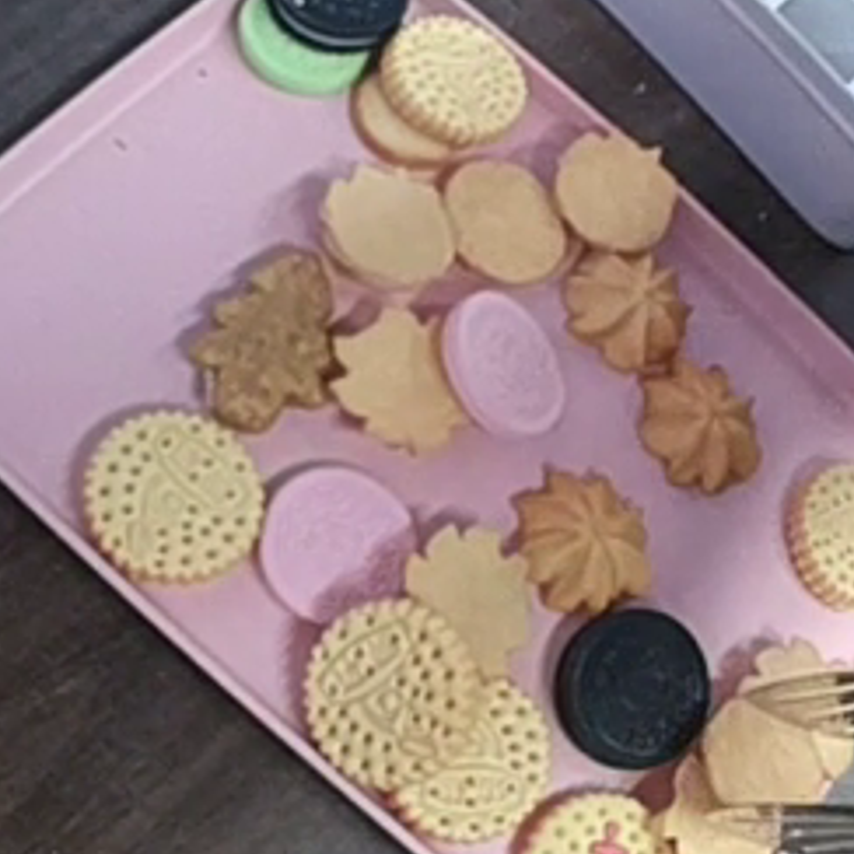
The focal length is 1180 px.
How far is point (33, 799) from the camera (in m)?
0.288
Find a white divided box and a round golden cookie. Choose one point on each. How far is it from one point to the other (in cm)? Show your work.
White divided box: pixel (848, 1), depth: about 36.9 cm
Round golden cookie: pixel (173, 484), depth: about 30.8 cm
Offset across the image: about 27.8 cm
Depth offset = 36.9 - 30.8 = 6.1 cm
Straight-line distance = sqrt(offset across the image^2 + depth offset^2) = sqrt(27.8^2 + 6.1^2) = 28.5 cm
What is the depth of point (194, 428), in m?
0.315
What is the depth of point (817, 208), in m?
0.388
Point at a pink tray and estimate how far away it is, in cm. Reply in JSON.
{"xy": [180, 169], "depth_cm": 34.9}
